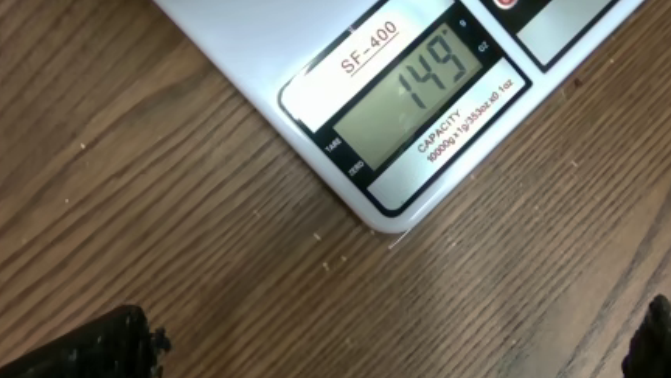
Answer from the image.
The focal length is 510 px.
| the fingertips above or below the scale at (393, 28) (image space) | Below. |
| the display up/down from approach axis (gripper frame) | Up 2.3 centimetres. |
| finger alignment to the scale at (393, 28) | Left 0.2 centimetres / up 3.7 centimetres. |
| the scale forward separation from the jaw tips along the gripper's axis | 9.7 centimetres. |
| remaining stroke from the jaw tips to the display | 9.2 centimetres. |
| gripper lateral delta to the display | Right 1.1 centimetres. |
